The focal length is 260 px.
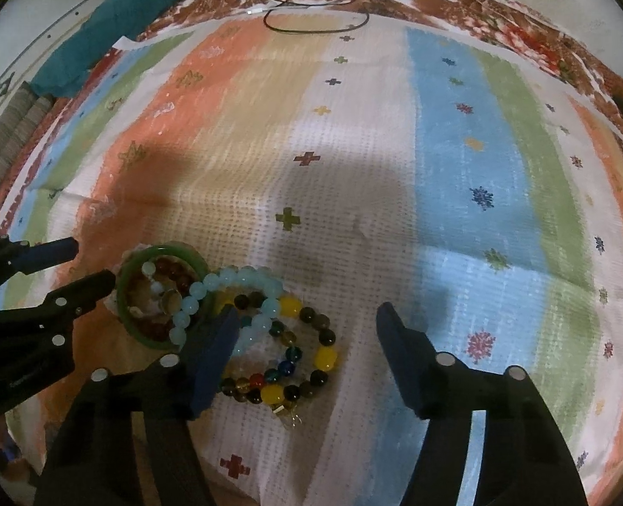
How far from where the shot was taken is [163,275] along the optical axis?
0.564 feet

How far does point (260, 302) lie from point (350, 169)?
115 mm

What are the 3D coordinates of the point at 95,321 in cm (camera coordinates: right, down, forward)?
(-18.2, 6.0, 15.8)

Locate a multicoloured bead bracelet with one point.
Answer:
[296,376]

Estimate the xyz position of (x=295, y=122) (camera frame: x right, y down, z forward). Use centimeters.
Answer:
(-1.5, -11.6, 21.1)

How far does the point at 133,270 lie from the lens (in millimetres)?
167

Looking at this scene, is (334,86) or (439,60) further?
(439,60)

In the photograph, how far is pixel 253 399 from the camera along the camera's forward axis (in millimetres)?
138

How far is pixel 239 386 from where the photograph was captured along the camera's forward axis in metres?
0.138

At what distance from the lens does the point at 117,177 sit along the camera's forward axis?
0.209m

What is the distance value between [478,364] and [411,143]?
0.178 metres

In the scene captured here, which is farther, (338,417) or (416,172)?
(416,172)

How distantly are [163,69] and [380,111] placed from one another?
1.122 feet

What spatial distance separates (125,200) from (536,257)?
0.364 m

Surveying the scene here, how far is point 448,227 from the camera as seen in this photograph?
0.166 metres

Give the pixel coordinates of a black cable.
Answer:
[312, 32]

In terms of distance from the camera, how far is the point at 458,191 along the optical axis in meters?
0.177

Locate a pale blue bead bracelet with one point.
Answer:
[228,280]

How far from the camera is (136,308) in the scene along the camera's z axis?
16.1 cm

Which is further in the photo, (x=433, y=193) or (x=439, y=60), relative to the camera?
(x=439, y=60)
